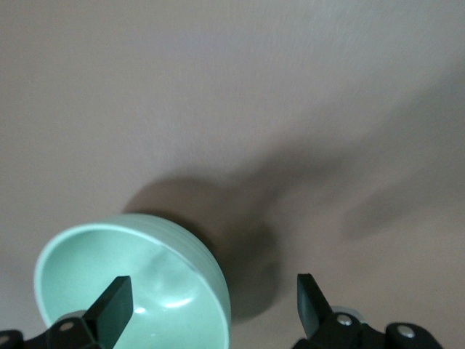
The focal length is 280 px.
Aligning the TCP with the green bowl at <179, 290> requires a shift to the left.
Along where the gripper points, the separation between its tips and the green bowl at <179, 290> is 5.8 cm.
